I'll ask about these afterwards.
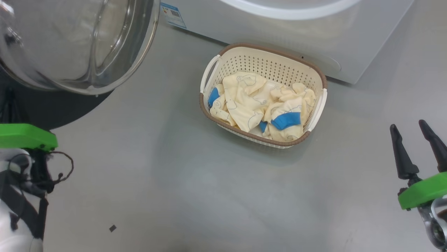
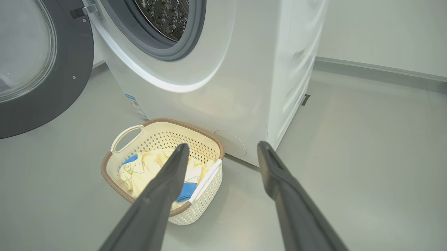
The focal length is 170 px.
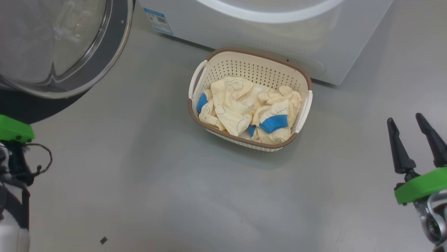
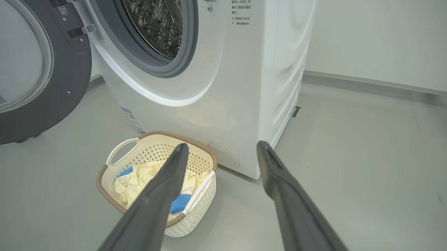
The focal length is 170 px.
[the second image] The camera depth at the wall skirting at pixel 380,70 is 733 mm.
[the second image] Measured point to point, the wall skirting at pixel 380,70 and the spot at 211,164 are 834 mm apart.
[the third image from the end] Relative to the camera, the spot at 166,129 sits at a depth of 549 mm.
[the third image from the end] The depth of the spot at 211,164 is 486 mm.
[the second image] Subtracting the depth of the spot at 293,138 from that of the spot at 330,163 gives -83 mm.
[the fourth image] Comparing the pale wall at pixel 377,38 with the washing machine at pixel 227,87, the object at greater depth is the pale wall.
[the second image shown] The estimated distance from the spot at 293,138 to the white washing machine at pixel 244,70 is 388 mm.
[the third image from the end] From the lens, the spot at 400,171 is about 471 mm away.
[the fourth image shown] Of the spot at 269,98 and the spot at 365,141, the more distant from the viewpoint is the spot at 365,141.
